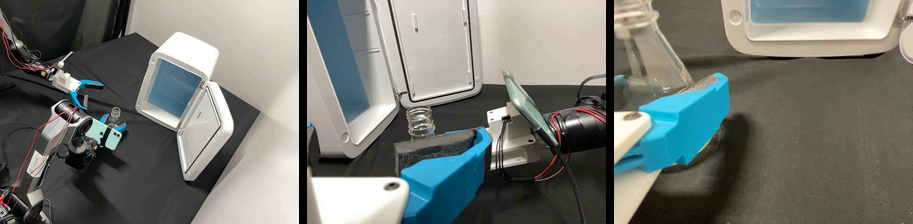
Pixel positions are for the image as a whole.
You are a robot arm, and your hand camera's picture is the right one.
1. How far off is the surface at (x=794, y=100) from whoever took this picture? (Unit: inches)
I'd estimate 9.1in.
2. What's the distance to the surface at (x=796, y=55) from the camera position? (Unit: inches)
Looks like 12.9in.
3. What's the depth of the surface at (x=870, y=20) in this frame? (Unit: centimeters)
I'd estimate 35.0cm.
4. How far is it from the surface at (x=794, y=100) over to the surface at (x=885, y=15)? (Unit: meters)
Straight line: 0.209m.
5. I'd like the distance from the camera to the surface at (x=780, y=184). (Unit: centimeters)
About 14.9cm.
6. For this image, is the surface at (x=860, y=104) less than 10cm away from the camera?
No.
